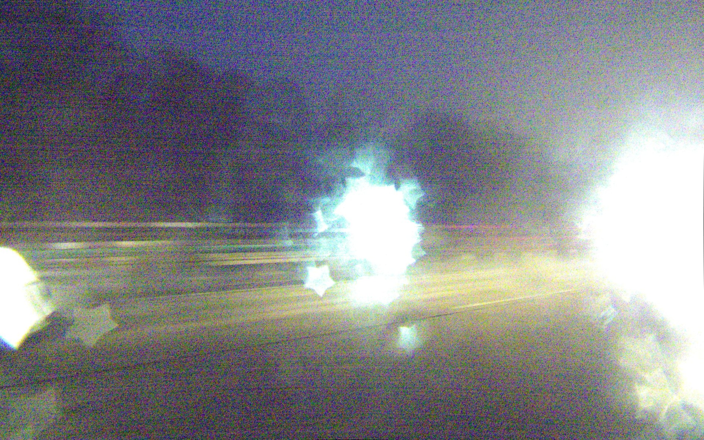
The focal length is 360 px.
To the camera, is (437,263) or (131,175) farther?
(131,175)

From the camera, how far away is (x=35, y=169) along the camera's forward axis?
2661 cm

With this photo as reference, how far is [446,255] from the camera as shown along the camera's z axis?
14.4 metres

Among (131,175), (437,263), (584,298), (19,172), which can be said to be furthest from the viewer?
(131,175)

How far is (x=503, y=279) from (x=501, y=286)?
119cm

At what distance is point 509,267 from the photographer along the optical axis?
1232cm

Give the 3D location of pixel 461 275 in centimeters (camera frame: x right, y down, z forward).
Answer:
(311, 149, 1056)

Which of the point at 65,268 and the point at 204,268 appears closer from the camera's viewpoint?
the point at 65,268

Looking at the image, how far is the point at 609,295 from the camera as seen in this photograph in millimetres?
7633

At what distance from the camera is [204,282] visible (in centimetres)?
865

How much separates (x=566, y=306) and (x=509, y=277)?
10.9ft

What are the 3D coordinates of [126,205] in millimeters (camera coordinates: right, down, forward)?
(-15441, -1137, 24452)

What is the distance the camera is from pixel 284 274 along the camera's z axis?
32.1 feet

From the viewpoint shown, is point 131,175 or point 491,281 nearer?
point 491,281

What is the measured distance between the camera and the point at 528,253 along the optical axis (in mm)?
16458

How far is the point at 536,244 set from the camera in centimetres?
1650

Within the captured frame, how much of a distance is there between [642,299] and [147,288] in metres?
10.3

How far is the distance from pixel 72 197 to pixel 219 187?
11086mm

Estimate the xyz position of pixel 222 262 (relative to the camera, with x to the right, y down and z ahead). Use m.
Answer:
(-3.40, 0.98, 9.32)

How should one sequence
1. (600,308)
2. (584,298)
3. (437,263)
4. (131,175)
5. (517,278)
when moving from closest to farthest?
1. (600,308)
2. (584,298)
3. (517,278)
4. (437,263)
5. (131,175)

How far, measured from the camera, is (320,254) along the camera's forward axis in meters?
10.6

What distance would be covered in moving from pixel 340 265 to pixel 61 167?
32.7m

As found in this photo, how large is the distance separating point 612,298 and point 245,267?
8.66m
